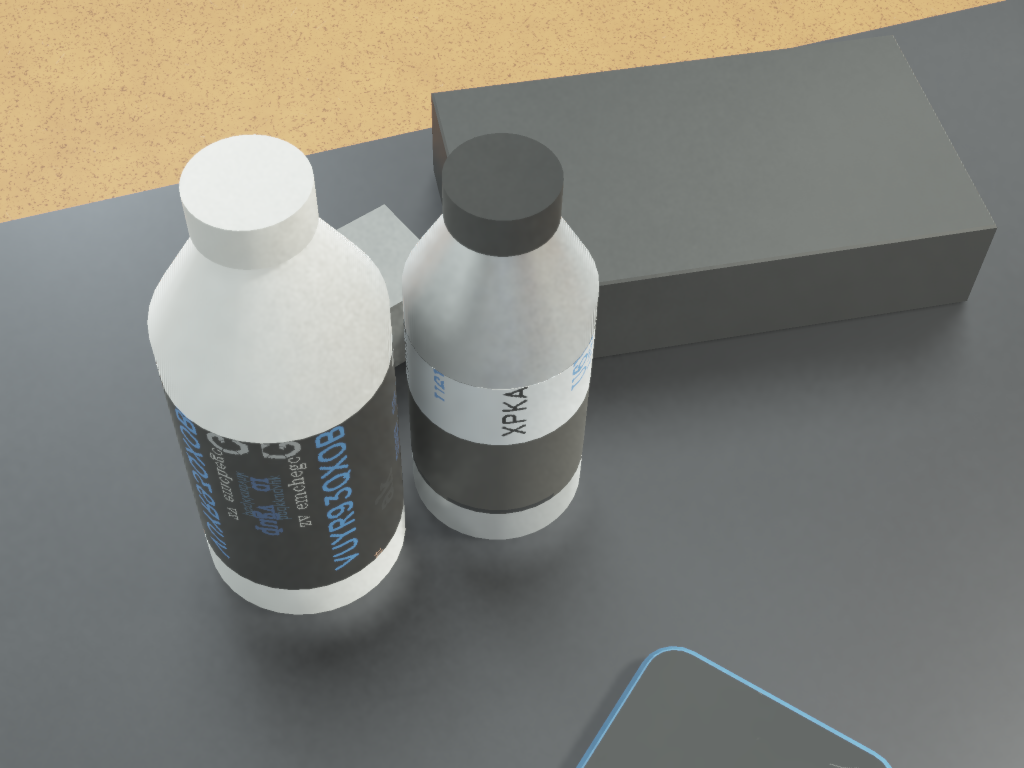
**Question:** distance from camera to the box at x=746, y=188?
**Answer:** I'd say 48.8 centimetres.

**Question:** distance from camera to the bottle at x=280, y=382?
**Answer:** I'd say 34.9 centimetres.

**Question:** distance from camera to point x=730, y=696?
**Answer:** I'd say 41.2 centimetres.

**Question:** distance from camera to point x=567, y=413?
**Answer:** I'd say 41.1 centimetres.

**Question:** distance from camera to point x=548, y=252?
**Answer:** I'd say 37.1 centimetres.

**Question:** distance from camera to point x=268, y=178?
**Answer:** I'd say 33.3 centimetres.

